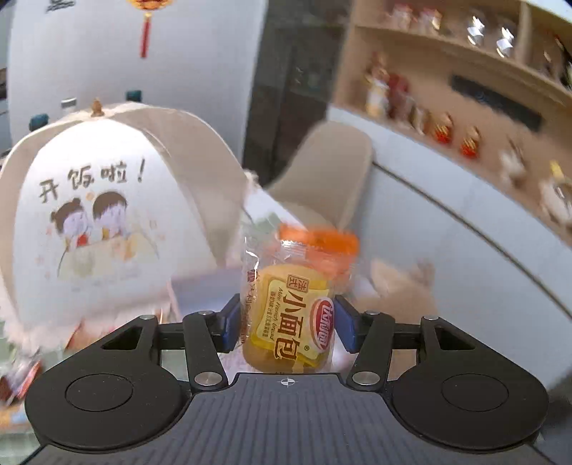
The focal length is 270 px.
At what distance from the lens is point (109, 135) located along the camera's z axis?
347mm

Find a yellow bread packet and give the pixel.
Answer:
(289,315)

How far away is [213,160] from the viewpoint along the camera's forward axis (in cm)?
58.5

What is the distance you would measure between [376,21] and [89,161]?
1.467 metres

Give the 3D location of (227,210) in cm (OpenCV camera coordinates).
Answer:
(-12.6, -5.5, 55.9)

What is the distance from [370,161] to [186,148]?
2.852 ft

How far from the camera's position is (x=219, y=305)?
1.303 ft

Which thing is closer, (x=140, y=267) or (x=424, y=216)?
(x=140, y=267)

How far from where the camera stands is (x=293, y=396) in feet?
0.179

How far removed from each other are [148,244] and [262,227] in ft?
0.873

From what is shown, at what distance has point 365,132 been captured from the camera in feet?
3.776

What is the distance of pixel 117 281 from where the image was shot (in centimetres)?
33.2

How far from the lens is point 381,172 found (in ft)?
3.780

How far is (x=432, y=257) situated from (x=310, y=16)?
148.8cm

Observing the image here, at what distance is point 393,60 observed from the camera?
3.708 ft

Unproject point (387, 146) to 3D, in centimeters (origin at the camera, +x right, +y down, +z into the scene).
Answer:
(45.0, -39.9, 108.6)

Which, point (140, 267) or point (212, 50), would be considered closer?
point (140, 267)

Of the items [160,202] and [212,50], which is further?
[212,50]
